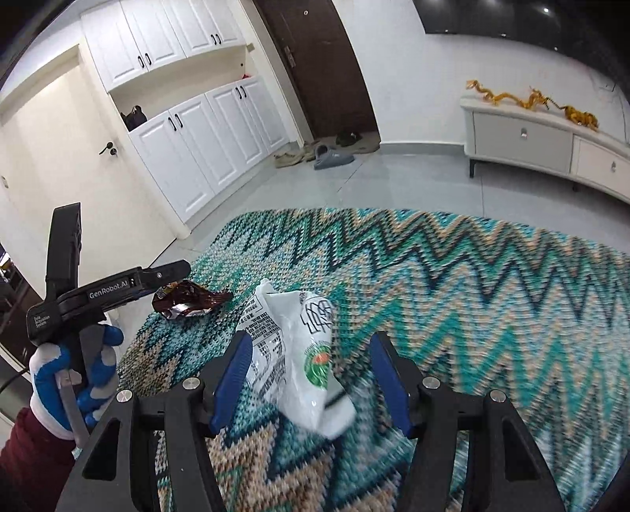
### In the actual world, pixel (252,417) is how far from pixel (334,203)?
A: 19.0 in
B: 48.2 in
C: 11.9 in
D: 30.2 in
B: 48.2 in

### Depth reading at pixel (252,417)?
A: 5.5 in
B: 25.4 in
C: 54.3 in
D: 11.8 in
A: 5.5 in

### closer to camera: pixel (319,383) or pixel (156,99)?
A: pixel (156,99)
B: pixel (319,383)
B: pixel (319,383)

### Is pixel (145,310) farther from the camera than pixel (322,423)?
A: No
B: Yes
B: Yes

### Which is farther away in this picture, pixel (470,263) or pixel (334,203)?
A: pixel (470,263)
B: pixel (334,203)
B: pixel (334,203)

